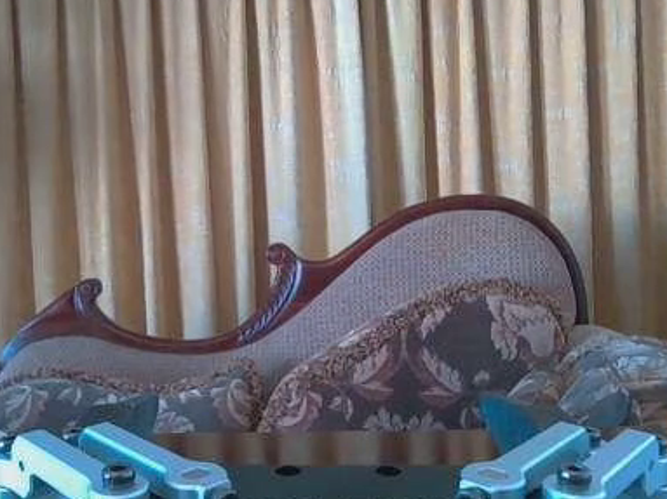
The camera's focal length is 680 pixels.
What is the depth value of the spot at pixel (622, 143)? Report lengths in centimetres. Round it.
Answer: About 238 centimetres.
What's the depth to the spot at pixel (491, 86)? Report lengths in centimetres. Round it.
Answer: About 241 centimetres.
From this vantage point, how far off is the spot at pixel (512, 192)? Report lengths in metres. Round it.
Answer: About 2.41 metres.
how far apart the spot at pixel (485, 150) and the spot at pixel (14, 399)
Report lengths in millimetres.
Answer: About 1689 millimetres.
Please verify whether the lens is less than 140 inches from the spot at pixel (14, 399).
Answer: Yes.
